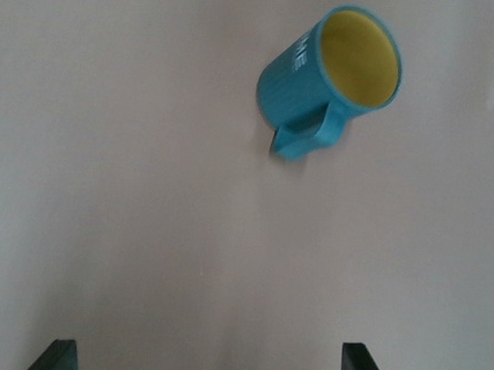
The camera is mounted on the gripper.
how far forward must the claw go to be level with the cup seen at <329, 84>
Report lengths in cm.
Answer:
15.8
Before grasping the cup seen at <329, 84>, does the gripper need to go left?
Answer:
nope
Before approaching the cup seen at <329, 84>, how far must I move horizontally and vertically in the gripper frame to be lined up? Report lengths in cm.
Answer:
right by 7.2, up by 11.5
